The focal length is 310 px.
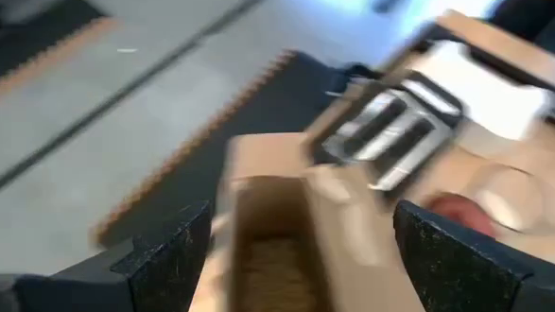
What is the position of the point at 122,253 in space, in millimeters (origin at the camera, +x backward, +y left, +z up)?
(-66, 34, -22)

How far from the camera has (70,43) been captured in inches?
79.79

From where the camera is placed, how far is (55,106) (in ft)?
5.80

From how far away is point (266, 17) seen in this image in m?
2.07

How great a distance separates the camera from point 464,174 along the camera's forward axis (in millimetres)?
478

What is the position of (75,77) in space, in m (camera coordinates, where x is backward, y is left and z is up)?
(-1.875, 1.265, 0.493)

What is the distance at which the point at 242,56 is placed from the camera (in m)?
1.90

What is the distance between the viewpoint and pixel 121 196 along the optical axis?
1.47 m

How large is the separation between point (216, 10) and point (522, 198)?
212.8 centimetres

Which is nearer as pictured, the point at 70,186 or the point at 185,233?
the point at 185,233

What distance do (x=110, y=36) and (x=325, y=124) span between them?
2.13 metres

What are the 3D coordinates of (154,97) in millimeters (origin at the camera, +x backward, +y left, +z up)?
(-1762, 715, 337)

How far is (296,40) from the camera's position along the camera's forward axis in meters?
1.96

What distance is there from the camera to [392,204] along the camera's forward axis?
378 millimetres

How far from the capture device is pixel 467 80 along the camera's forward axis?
1.695 feet

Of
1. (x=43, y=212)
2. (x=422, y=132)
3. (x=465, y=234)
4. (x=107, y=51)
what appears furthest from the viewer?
(x=107, y=51)

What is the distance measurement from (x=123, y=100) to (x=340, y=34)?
140.1 centimetres

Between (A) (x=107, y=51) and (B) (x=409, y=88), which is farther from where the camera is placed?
(A) (x=107, y=51)

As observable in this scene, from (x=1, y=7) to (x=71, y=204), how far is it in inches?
60.75

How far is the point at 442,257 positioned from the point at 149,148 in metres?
1.67

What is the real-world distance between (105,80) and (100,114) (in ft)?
0.87

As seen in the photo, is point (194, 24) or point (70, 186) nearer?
point (70, 186)

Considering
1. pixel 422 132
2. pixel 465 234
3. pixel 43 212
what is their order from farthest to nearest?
1. pixel 43 212
2. pixel 422 132
3. pixel 465 234
